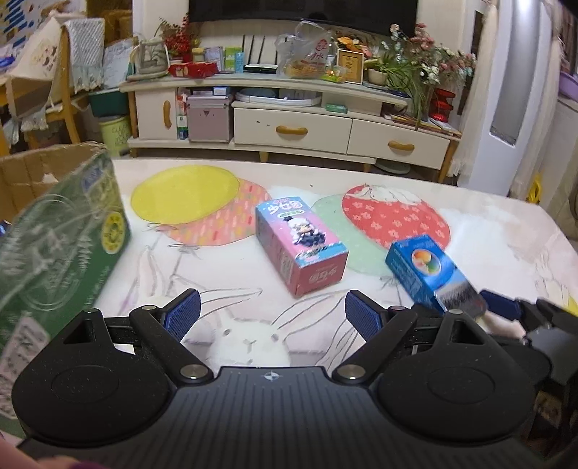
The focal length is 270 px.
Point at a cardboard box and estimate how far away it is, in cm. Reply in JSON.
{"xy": [310, 258], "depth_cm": 18.3}
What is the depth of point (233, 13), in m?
0.974
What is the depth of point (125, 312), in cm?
17.2
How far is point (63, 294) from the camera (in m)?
0.134
